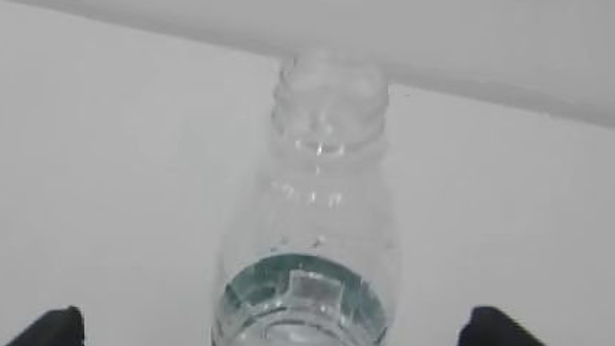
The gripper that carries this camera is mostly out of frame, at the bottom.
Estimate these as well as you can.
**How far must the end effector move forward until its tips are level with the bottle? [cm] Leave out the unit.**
8.9

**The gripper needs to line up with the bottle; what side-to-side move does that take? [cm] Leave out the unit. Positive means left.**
-1.4

